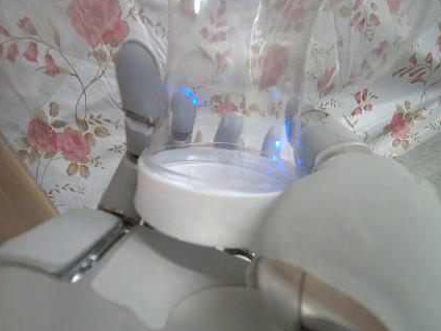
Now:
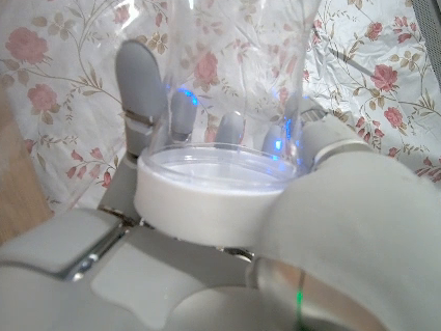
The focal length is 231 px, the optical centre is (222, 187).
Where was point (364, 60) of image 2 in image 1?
out of view
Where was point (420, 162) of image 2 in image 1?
[406, 60]
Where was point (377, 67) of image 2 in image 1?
out of view
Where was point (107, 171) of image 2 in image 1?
[48, 55]
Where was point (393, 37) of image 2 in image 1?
out of view
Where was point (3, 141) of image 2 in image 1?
out of view
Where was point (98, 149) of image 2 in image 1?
[27, 22]
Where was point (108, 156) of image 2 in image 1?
[44, 32]
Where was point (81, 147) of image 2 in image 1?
[1, 17]
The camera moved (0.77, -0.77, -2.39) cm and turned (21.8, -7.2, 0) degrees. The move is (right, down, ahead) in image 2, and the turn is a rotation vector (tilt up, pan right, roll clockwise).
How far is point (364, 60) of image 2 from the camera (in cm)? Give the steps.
Match in image 1: out of view, so can't triangulate
Estimated depth ≈ 51.1 cm
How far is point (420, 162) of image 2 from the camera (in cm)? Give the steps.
Match in image 1: (406, 60)
Lens distortion: small, but non-square pixels can throw off triangulation
Estimated depth ≈ 51.7 cm
